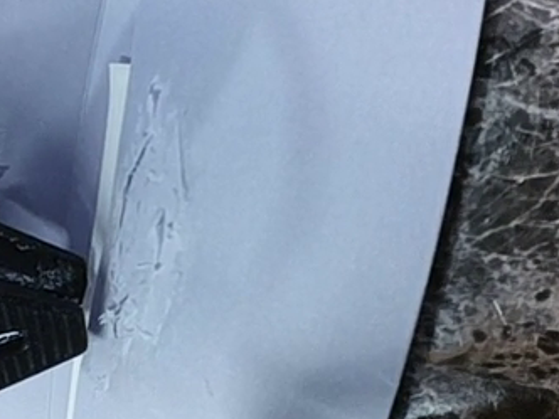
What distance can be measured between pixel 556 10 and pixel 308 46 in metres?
0.047

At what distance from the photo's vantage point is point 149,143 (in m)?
0.134

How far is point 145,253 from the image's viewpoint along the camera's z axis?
0.134 metres

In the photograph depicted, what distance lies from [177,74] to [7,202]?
0.073m

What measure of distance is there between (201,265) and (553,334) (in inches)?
2.84

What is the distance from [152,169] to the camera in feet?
0.435

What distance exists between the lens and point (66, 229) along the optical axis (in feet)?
0.522

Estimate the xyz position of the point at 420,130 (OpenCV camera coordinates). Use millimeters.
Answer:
(23, -13, 93)

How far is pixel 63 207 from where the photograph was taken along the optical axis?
0.523 ft

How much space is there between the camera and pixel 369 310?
0.322 ft

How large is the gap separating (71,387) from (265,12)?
117mm

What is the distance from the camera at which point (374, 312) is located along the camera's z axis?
98 millimetres

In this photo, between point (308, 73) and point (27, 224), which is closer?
point (308, 73)

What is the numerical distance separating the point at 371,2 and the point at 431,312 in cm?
5.5

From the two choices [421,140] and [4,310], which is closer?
[421,140]

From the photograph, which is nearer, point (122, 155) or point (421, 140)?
point (421, 140)

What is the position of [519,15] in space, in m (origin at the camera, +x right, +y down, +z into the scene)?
(0.038, -0.030, 0.083)

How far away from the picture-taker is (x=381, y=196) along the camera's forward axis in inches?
3.82

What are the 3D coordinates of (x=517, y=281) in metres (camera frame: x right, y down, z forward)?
(0.037, 0.012, 0.084)

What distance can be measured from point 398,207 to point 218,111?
4.6 centimetres

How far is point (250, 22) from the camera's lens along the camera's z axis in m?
0.115

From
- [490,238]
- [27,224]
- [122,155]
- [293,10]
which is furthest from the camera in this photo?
[27,224]

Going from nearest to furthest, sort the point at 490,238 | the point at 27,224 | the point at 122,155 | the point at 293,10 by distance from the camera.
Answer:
the point at 490,238 → the point at 293,10 → the point at 122,155 → the point at 27,224
